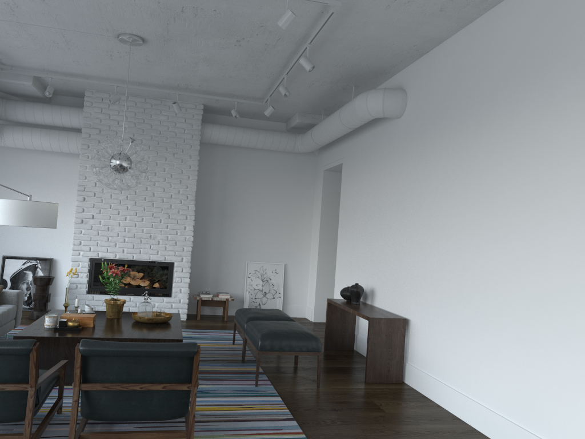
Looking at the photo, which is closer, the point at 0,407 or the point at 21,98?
the point at 0,407

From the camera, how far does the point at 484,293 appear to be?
12.5 feet

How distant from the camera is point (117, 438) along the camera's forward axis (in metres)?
2.92

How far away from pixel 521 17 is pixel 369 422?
3135 millimetres

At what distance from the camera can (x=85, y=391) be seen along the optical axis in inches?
110

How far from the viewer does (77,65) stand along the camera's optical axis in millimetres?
6140

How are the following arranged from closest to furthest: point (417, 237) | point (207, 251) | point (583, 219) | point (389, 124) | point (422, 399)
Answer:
point (583, 219), point (422, 399), point (417, 237), point (389, 124), point (207, 251)

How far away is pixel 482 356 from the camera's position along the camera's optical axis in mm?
3769

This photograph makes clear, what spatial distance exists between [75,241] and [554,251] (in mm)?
6139

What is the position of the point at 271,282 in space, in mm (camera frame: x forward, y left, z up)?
(8313, 342, -1026)

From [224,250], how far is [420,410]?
4743 millimetres

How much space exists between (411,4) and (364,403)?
324cm

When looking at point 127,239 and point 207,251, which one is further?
point 207,251

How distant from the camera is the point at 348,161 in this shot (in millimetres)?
7013

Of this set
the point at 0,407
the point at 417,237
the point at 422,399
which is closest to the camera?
the point at 0,407

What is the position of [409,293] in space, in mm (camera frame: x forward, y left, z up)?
(4965, -1151, -725)

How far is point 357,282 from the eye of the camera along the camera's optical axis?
20.9ft

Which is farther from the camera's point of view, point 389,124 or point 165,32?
point 389,124

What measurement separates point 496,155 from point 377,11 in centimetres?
154

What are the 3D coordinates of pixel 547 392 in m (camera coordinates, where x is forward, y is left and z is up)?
(3.12, -1.57, -1.06)

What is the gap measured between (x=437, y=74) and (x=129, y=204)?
4650 mm

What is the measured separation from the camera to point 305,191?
8.53 meters

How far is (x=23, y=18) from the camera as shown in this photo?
481 centimetres
